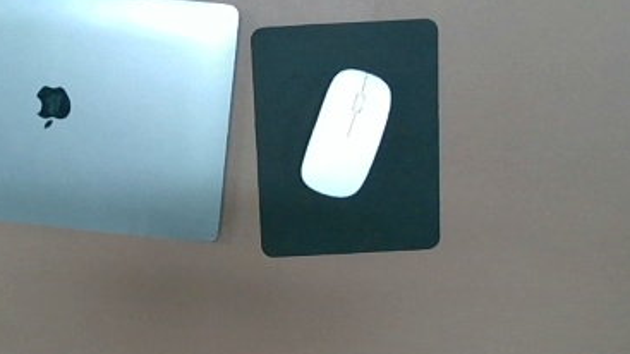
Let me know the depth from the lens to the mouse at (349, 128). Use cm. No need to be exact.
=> The depth is 59 centimeters.
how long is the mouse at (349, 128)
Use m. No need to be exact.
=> 0.11 meters or so.
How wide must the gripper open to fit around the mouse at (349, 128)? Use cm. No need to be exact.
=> The mouse at (349, 128): about 6 centimeters.
